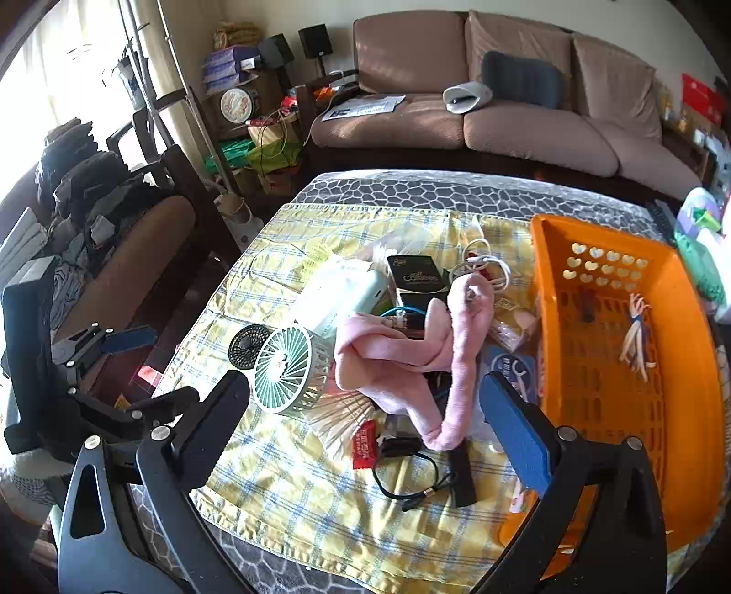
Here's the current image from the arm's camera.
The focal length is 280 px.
(1) what is distance of the spot at (394, 201) to the camera
(in m)
Solution: 0.492 m
(2) Estimate how far from the lens the spot at (372, 57) is. (in m)
Solution: 1.128 m
(3) Quick one: depth of the spot at (441, 262)? (in m)
Solution: 0.367 m
(4) What's farther from the viewpoint: the spot at (563, 177) or the spot at (455, 330)?
Solution: the spot at (563, 177)
(5) Please report the distance between the lens and the spot at (565, 97). (in m)
Solution: 0.832 m
